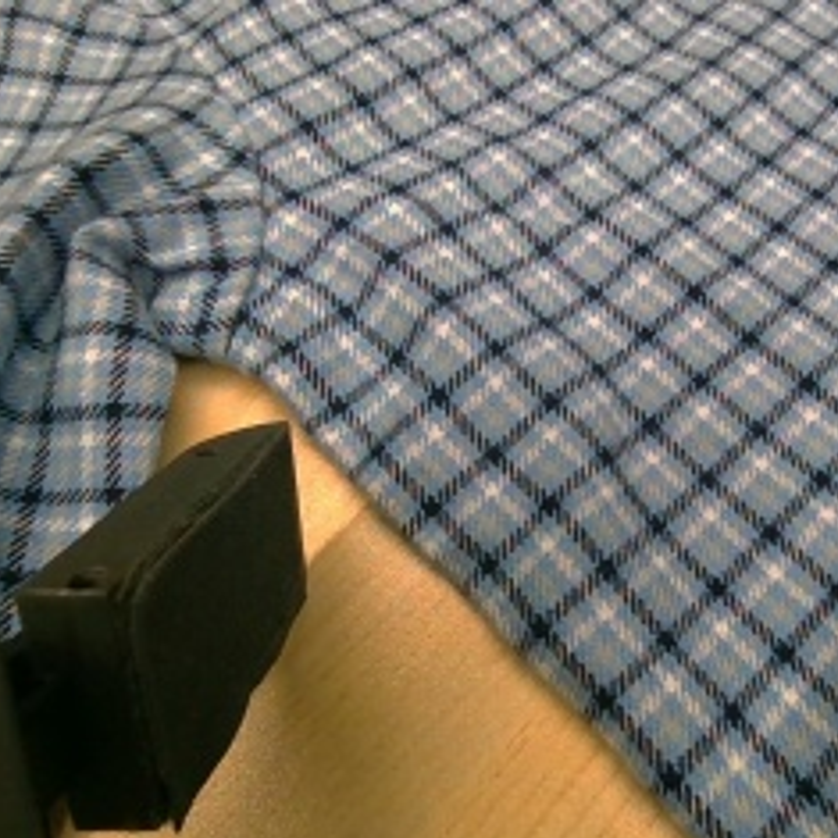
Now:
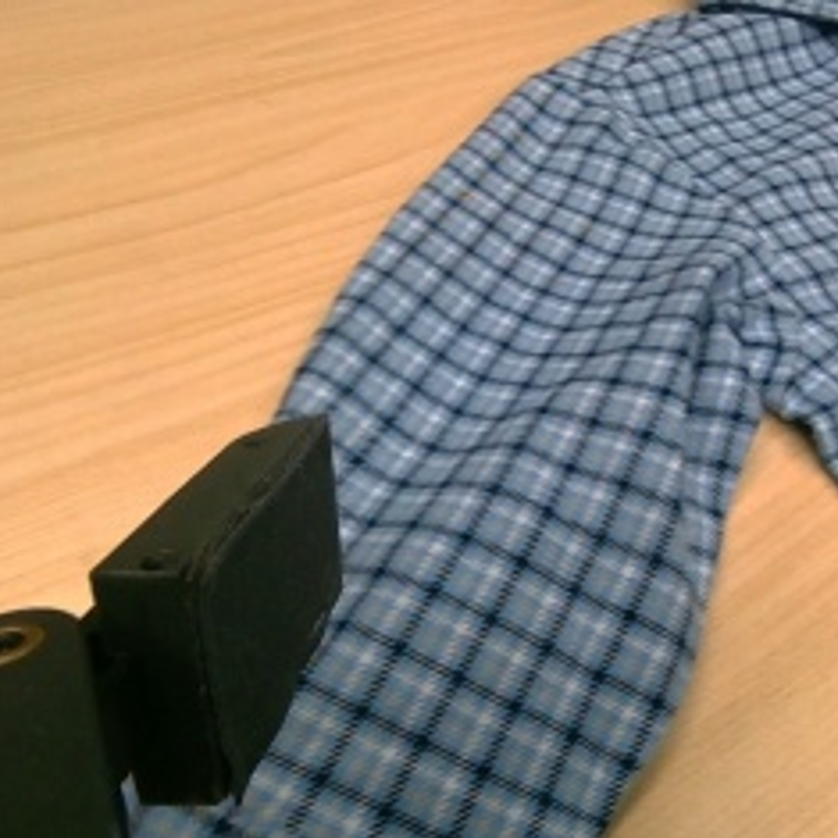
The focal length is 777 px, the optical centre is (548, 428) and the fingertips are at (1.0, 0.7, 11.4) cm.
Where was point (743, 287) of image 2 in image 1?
[175, 177]
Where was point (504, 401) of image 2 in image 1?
out of view
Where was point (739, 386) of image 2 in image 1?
[110, 360]
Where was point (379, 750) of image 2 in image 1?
out of view
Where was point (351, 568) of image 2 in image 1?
out of view
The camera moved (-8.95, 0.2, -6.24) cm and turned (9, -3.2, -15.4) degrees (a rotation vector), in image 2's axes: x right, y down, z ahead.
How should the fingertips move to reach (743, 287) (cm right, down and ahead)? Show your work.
Same point in image 1: (175, 177)
Lens distortion: small
Without the rotation = (175, 177) rotated by (-9, 3.2, 15.4) degrees = (300, 232)
Shift in x = 300 - 743 = -443 px
Pixels from centre = 300 - 548 = -248 px
Depth = (focal length * move right - pixels from centre * move ahead) / shift = (777 * (-8.95) - (-248) * (-6.24)) / (-443) = (-6954.15 - 1547.52) / (-443) = -8501.67 / (-443) = 19.2 cm
Right of the camera = (x - centre x) * depth / focal length = (743 - 548) * 19.2 / 777 = 4.8 cm
Down from the camera = (y - centre y) * depth / focal length = (287 - 428) * 19.2 / 777 = -3.5 cm
From the fingertips = (right, down, depth) - fingertips = (4.8, -3.5, 19.2) - (1.0, 0.7, 11.4) = (3.8, -4.2, 7.8) cm
Between the fingers? no
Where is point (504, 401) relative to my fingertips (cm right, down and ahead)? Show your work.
Same point in image 1: out of view, so can't triangulate
Estimated depth: about 16.6 cm
Right of the camera = (x - centre x) * depth / focal length = (504 - 548) * 16.6 / 777 = -0.9 cm
Down from the camera = (y - centre y) * depth / focal length = (401 - 428) * 16.6 / 777 = -0.6 cm
From the fingertips = (right, down, depth) - fingertips = (-0.9, -0.6, 16.6) - (1.0, 0.7, 11.4) = (-1.9, -1.3, 5.2) cm
Between the fingers? no
